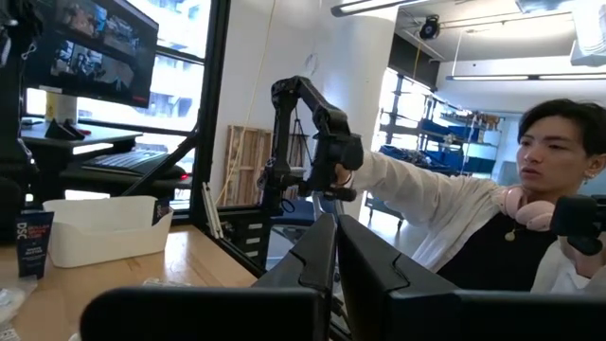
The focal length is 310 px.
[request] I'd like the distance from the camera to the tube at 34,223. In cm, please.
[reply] 44.8 cm from the camera.
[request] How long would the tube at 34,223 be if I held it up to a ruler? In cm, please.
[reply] Maybe 9.5 cm.
